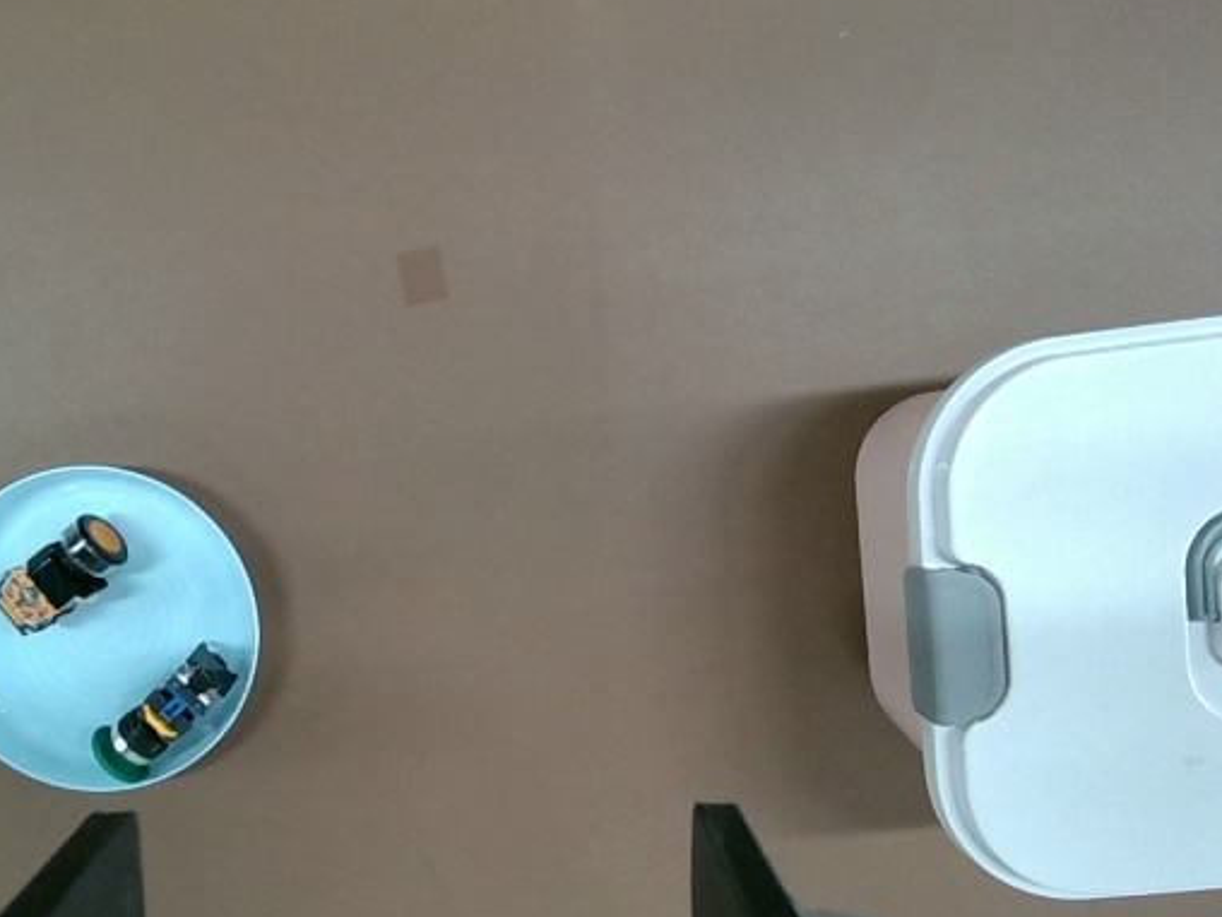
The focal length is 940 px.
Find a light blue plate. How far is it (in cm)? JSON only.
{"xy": [32, 696], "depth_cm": 53.8}
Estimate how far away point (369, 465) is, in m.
0.526
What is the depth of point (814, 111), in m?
0.507
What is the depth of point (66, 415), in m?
0.526
